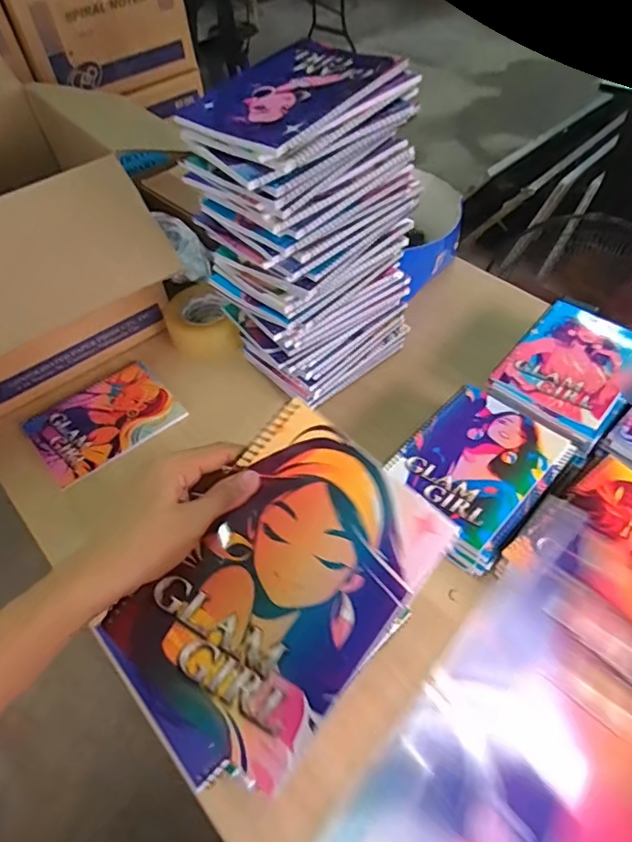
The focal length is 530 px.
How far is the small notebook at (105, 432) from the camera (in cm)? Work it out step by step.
Edge pixels: (41, 459), (163, 386)
True span ≈ 21.1 cm
Apparent span = √((163 − 41)² + (459 − 386)²) = 142 px
Distance = focal length × true span ÷ apparent span = 530 × 21.1 ÷ 142 = 78.8 cm
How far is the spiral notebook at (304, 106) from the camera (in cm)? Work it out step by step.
Edge pixels: (176, 121), (406, 63)
True span ≈ 24.1 cm
Apparent span = √((406 − 176)² + (121 − 63)²) = 237 px
Distance = focal length × true span ÷ apparent span = 530 × 24.1 ÷ 237 = 53.9 cm
